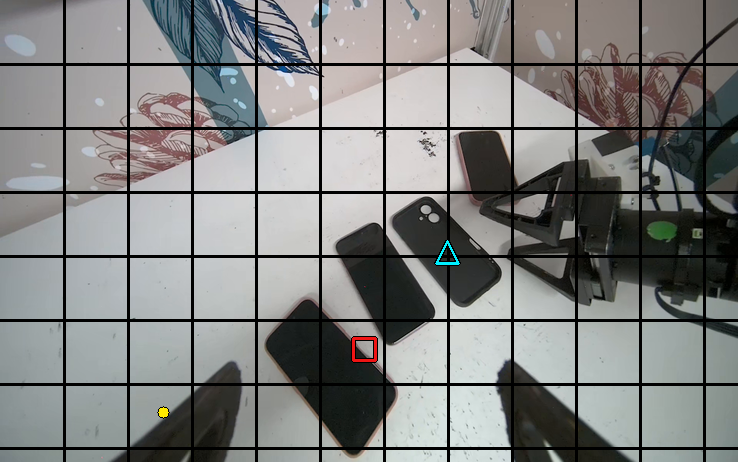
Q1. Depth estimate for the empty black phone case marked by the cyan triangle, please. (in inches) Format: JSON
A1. {"result_in": 13.8}

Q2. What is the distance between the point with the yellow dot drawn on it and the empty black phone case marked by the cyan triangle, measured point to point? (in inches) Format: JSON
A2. {"result_in": 14.5}

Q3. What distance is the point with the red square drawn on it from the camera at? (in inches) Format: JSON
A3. {"result_in": 11.8}

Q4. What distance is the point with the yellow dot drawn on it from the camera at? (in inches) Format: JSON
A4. {"result_in": 11.0}

